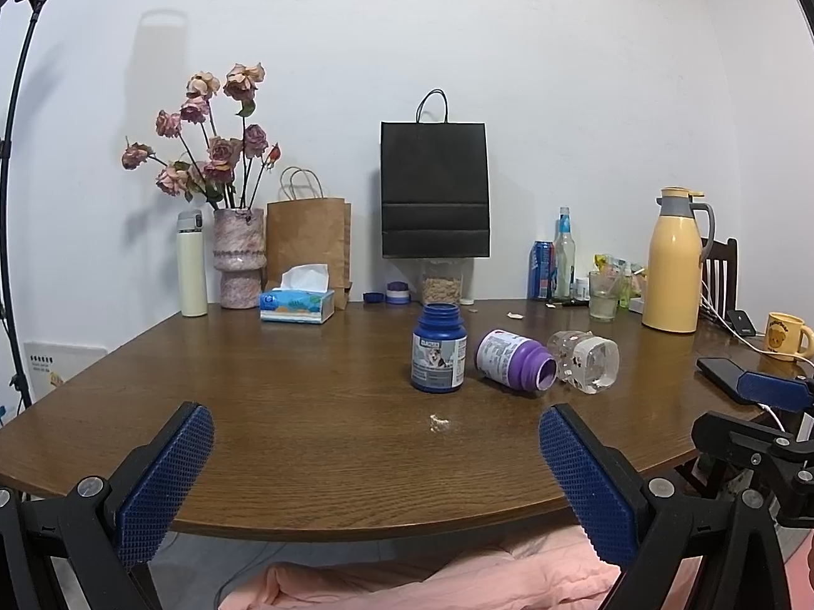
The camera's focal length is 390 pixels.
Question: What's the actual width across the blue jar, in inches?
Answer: Somewhere near 2.4 inches.

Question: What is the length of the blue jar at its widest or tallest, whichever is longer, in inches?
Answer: It comes to about 4.0 inches.

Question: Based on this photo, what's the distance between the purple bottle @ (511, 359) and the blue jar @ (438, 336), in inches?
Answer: I'd say 3.5 inches.

